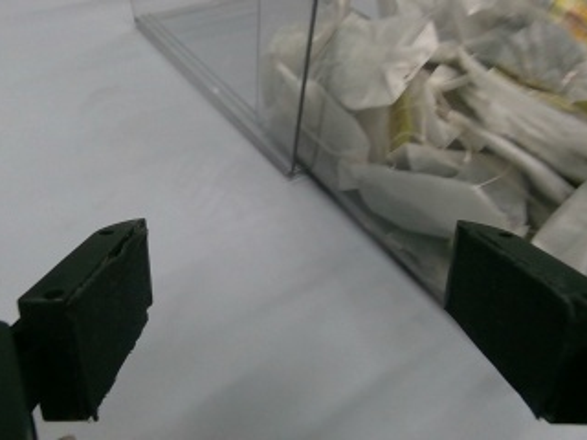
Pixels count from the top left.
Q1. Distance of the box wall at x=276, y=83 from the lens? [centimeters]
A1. 16.9 cm

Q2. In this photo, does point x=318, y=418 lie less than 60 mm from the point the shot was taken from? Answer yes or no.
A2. No

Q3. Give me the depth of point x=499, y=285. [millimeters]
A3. 76 mm

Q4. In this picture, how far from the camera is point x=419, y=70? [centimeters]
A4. 14.0 cm

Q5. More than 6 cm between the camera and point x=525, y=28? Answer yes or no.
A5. Yes

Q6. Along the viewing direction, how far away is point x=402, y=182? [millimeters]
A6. 142 mm

